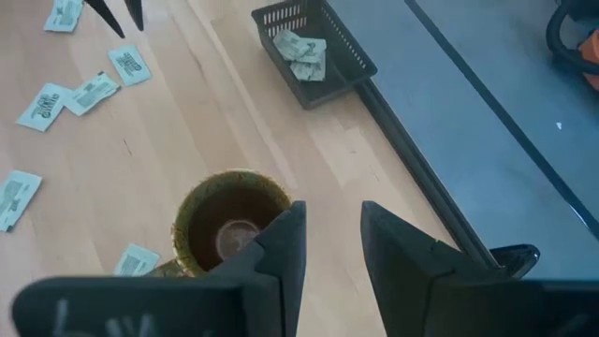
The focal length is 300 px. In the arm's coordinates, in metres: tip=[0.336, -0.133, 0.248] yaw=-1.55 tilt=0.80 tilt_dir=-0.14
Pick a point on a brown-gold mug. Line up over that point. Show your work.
Brown-gold mug: pixel (238, 200)
Spot straight below the gripper: (269, 274)
Offset right in the picture ≈ -0.040 m
Offset up in the picture ≈ 0.064 m
Picture right, in the arm's axes = (cos(yaw), sin(yaw)) = (cos(-1.55), sin(-1.55)) = (0.021, -1.000)
Picture up, in the arm's axes = (-sin(yaw), cos(yaw)) = (1.000, 0.021)
Move = offset right × picture right + offset up × picture up = -0.040 × (0.021, -1.000) + 0.064 × (1.000, 0.021) = (0.063, 0.041) m
Goal = tip + move = (0.336, -0.133) + (0.063, 0.041) = (0.399, -0.092) m
Length of the move = √(0.063² + 0.041²) = 0.075 m
Lined up to begin with (within 0.02 m)? 0.075 ≥ 0.02, so no
